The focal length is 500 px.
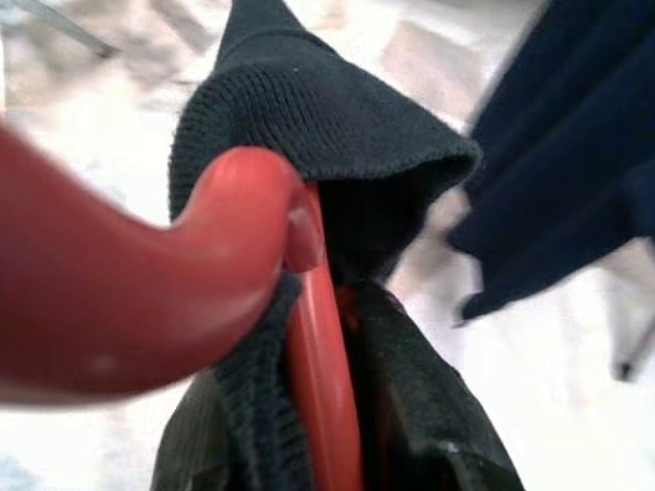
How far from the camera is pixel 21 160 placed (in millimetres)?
45

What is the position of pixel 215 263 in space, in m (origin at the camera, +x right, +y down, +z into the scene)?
(-0.014, 0.002, 0.061)

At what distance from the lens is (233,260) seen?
6.3cm

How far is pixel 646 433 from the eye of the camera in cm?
82.6

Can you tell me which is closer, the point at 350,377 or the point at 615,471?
the point at 350,377

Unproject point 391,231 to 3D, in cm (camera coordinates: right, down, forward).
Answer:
(1.3, -0.3, 10.3)

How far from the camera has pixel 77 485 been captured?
2.292ft

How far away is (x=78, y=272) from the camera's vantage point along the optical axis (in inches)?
1.84

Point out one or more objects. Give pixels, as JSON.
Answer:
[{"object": "red hanger", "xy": [319, 361]}]

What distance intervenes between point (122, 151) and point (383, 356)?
3.173 feet

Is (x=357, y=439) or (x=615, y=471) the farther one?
(x=615, y=471)

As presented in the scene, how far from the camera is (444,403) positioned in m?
0.059

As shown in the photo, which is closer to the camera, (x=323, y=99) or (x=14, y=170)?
(x=14, y=170)

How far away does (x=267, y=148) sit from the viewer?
2.77 inches

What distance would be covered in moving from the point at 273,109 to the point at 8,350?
4.7cm

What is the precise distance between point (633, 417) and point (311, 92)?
3.159 ft

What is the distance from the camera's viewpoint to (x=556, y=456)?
0.796 metres

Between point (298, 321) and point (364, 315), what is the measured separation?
0.053 feet
